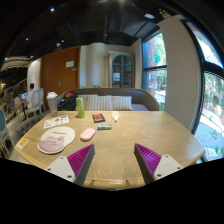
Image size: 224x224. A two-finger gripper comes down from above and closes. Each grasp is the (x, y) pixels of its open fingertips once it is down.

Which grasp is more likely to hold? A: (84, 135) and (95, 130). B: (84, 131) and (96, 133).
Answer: B

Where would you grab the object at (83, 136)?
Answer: [[79, 136], [93, 138]]

